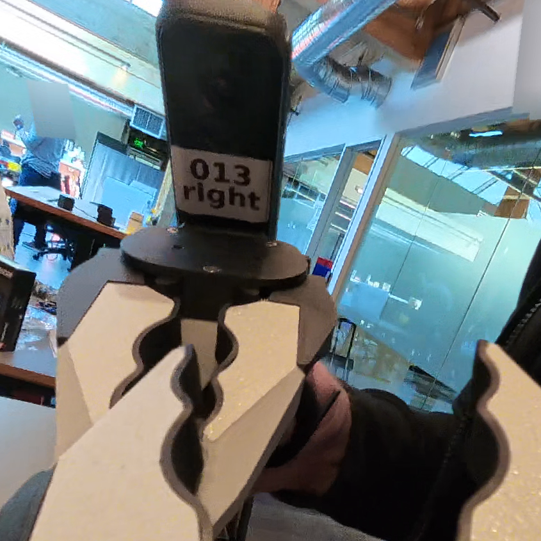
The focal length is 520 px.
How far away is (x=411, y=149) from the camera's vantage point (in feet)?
13.81

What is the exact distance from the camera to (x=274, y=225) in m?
0.25

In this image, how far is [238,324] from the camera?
175mm

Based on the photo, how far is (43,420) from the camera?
0.59 metres

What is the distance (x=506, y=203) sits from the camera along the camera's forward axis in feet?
11.34

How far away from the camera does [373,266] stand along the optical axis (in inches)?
160.81

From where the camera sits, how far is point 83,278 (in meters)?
0.19

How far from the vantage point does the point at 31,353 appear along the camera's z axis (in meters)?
1.72

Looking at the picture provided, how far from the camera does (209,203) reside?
239mm
